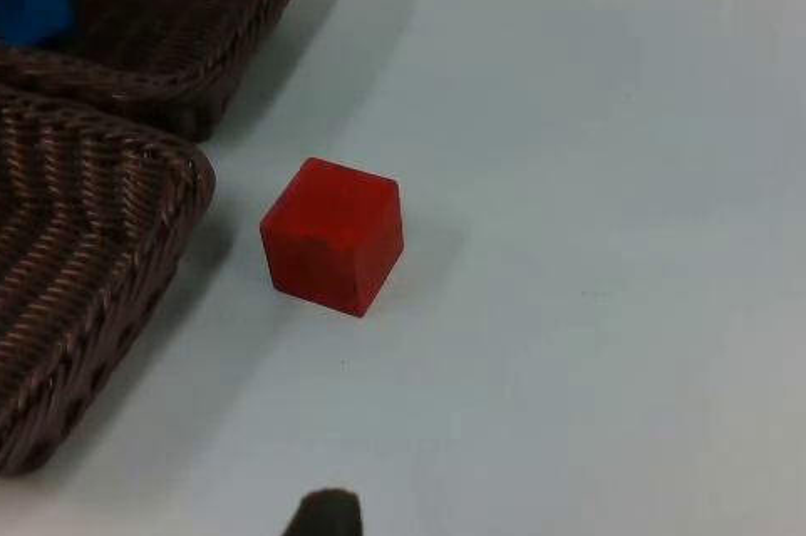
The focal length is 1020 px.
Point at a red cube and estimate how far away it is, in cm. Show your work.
Position in the image: (334, 235)
Opposite edges: (311, 300), (354, 170)
Span in pixels = sqrt((354 - 311)^2 + (300 - 170)^2) = 137 px
Physical span ≈ 6.6 cm
Depth = focal length * physical span / span in pixels = 1020 * 6.6 / 137 = 49.1 cm
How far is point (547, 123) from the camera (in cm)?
57.1
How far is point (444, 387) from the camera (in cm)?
46.1
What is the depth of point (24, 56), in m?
0.517
